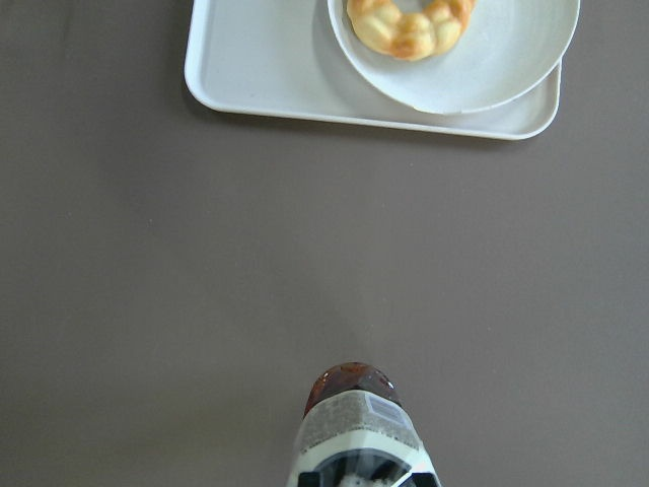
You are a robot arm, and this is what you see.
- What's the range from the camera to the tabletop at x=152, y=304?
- The camera is 385 millimeters from the tabletop at x=152, y=304.
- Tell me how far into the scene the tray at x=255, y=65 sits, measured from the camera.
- The depth is 399 millimeters.
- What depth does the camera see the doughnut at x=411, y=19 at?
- Looks like 367 millimeters.
